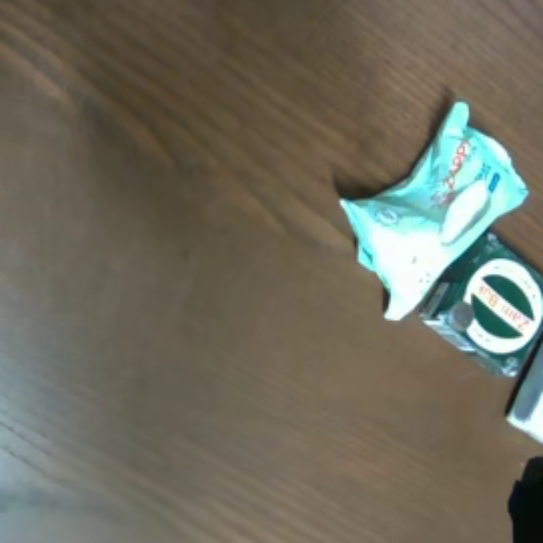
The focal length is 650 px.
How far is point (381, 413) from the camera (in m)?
0.393
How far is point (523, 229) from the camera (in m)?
0.417
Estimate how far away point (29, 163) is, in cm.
34.5
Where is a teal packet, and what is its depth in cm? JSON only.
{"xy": [425, 217], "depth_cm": 36.5}
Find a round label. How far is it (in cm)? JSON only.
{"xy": [501, 293], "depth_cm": 38.2}
